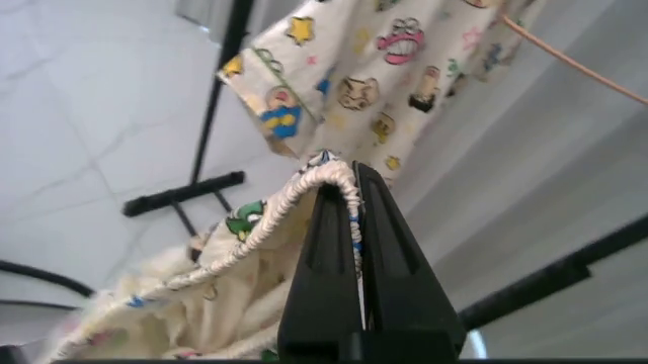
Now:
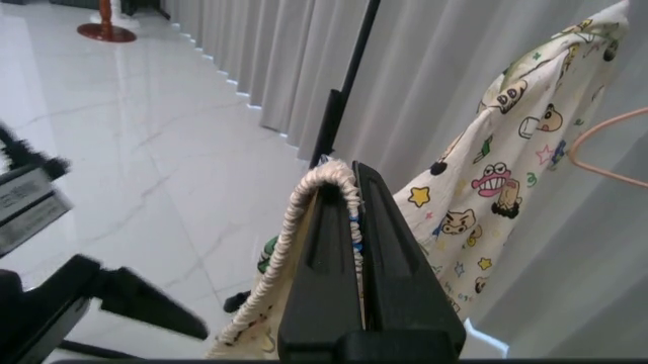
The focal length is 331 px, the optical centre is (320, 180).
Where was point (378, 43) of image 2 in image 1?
out of view
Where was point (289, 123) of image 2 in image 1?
[210, 15]
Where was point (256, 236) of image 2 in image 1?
[169, 138]
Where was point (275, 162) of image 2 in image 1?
[193, 58]
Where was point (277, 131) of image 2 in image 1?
[198, 24]
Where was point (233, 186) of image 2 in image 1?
[138, 80]
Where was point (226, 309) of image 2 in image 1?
[125, 213]
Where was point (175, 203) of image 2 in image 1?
[61, 93]
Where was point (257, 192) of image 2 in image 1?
[169, 90]
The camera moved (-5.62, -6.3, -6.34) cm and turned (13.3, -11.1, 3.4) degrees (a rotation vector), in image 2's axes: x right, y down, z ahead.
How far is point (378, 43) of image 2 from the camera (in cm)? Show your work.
Same point in image 1: out of view, so can't triangulate
Estimated depth ≈ 133.5 cm
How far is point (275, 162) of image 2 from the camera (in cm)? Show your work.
Same point in image 1: (193, 58)
Lens distortion: small
Corrected for the turn = (193, 58) rotated by (-13.3, 11.1, -3.4) degrees = (263, 149)
Shift in y = 149 − 162 = -13 px
Pixels from centre = 149 − 180 = -31 px
Depth = (focal length × move down − pixels from centre × move ahead) / shift = (331 × (-6.3) − (-31) × (-6.34)) / (-13) = (-2085.3 − 196.54) / (-13) = -2281.84 / (-13) = 175.5 cm
